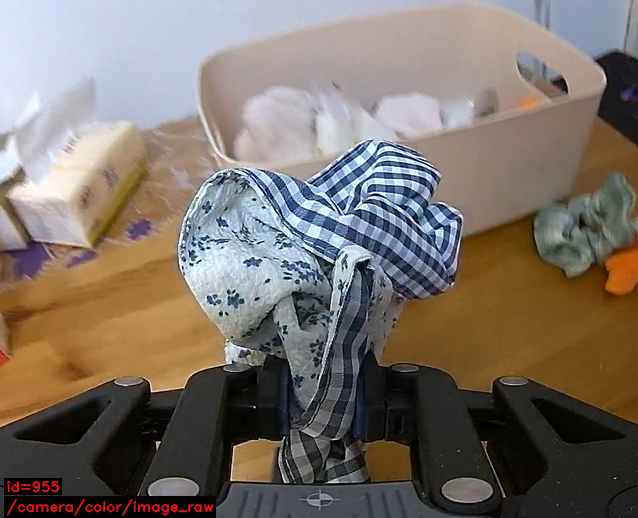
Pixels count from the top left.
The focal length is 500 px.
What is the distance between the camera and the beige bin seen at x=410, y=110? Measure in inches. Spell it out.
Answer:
Fifteen inches
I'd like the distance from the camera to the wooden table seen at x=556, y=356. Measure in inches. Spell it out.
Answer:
Twelve inches
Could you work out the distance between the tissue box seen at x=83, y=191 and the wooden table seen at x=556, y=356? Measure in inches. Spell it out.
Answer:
Fifteen inches
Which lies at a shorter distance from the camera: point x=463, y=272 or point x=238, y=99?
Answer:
Point x=463, y=272
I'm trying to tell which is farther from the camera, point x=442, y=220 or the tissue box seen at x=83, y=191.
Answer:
The tissue box seen at x=83, y=191
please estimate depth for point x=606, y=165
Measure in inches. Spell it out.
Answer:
Sixteen inches
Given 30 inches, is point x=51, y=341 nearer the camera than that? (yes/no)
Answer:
Yes
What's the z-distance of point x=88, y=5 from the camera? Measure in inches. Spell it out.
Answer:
Seventeen inches
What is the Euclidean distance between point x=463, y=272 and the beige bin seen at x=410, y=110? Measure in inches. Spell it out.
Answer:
Six inches
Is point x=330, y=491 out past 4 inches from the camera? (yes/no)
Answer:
No
